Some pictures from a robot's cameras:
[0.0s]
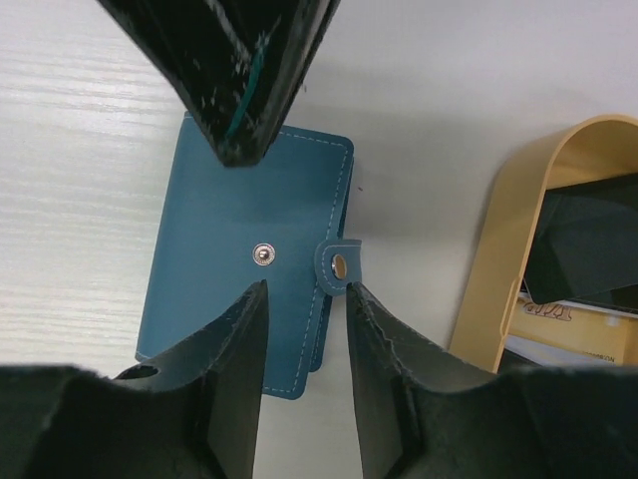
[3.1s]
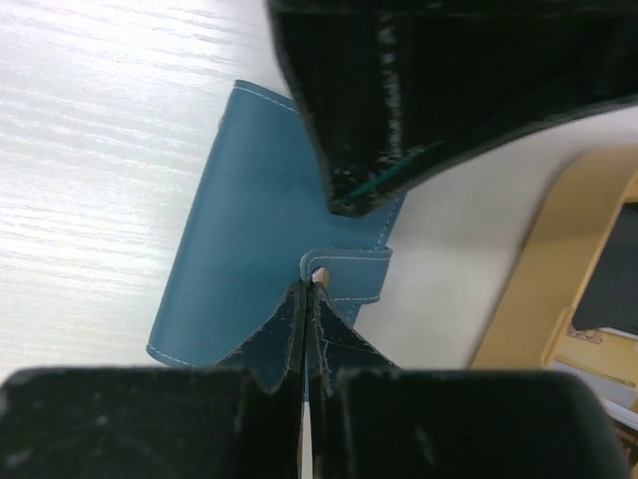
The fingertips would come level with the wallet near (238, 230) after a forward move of 1.9 centimeters.
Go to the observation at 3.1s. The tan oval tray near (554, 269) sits 10.3 centimeters from the gripper's fingertips.
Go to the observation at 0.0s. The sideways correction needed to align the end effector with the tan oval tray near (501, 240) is 8.7 centimeters to the right.
